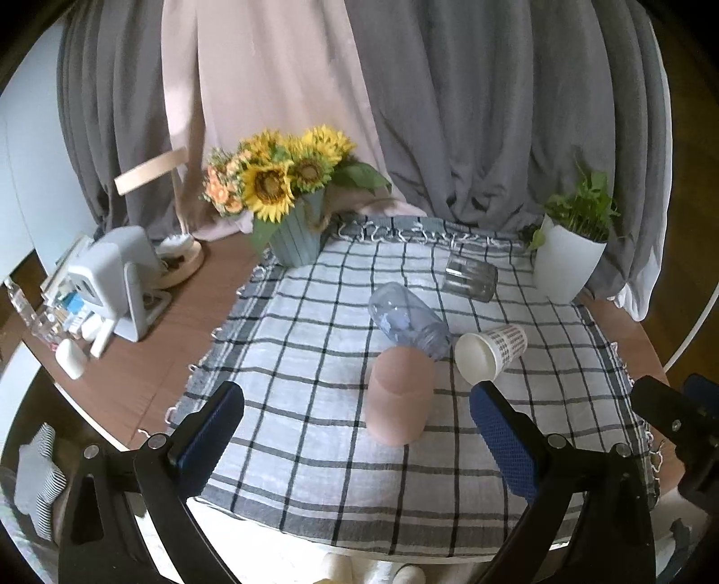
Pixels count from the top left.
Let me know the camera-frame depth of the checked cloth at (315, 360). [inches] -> 14.7 in
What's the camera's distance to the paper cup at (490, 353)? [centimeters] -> 29.6 cm
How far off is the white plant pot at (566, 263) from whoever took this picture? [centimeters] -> 39.9 cm
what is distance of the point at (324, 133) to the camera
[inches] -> 17.1 in
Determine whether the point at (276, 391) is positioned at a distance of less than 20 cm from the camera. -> no
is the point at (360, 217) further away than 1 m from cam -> no
